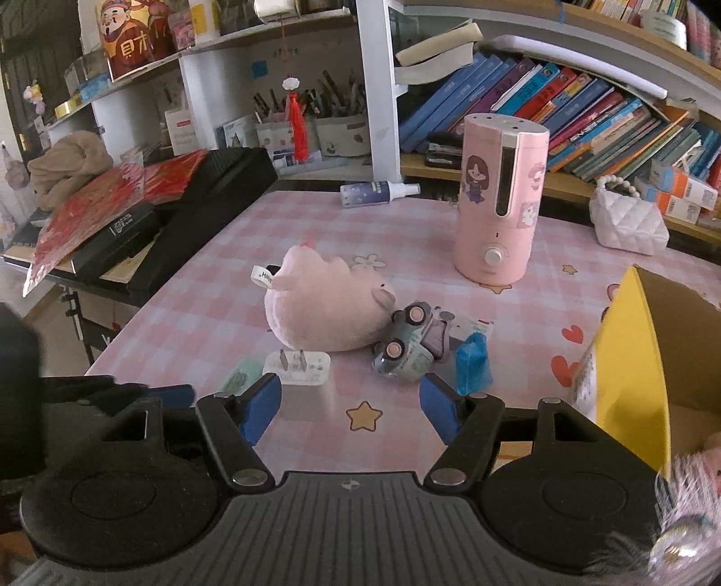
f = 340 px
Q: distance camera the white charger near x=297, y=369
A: Estimated at 8.4 in.
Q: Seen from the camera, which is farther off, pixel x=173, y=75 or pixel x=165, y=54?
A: Pixel x=173, y=75 is further.
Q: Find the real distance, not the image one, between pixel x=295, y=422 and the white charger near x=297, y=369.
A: About 2.1 in apart.
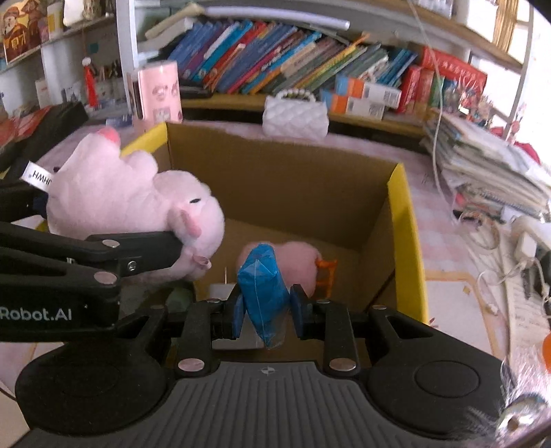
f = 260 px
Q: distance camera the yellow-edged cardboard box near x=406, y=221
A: Estimated at 6.0 in.
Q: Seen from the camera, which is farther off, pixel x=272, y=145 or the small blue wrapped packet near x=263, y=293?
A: Pixel x=272, y=145 is further.
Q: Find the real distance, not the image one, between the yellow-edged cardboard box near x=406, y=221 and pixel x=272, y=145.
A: About 5.1 in apart.
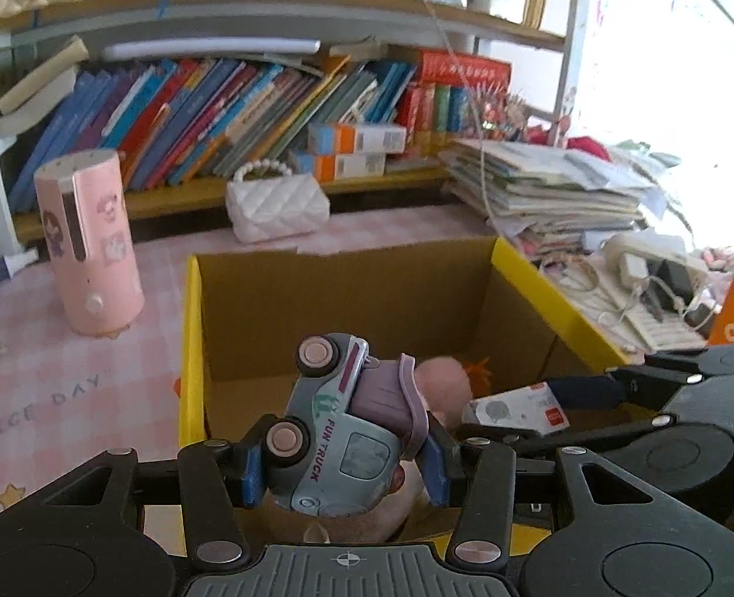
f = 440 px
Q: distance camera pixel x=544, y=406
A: Estimated at 8.5 in.
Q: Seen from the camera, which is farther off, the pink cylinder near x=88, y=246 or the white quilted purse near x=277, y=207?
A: The white quilted purse is further.
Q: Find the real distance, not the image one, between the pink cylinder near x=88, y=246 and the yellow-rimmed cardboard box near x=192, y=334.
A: About 7.5 in apart.
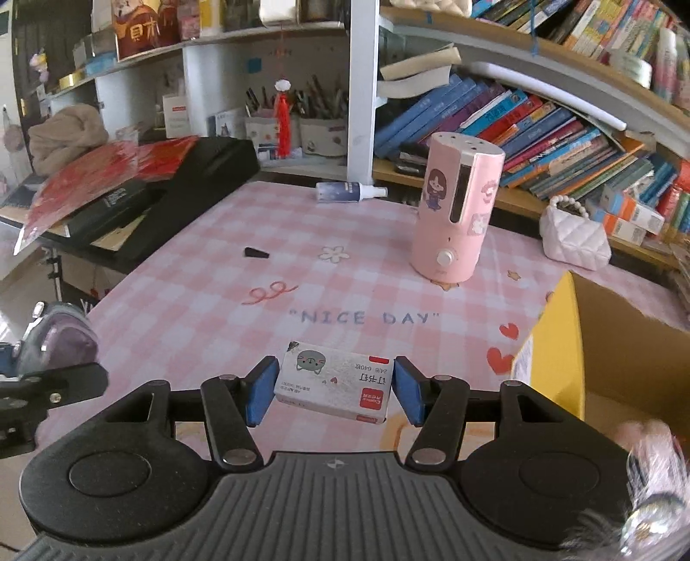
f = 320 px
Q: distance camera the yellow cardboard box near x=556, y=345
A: Estimated at 7.0 in.
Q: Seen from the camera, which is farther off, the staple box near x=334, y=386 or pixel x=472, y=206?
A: Pixel x=472, y=206 is further.
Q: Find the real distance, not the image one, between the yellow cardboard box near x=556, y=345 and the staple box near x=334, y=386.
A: About 6.2 in apart.
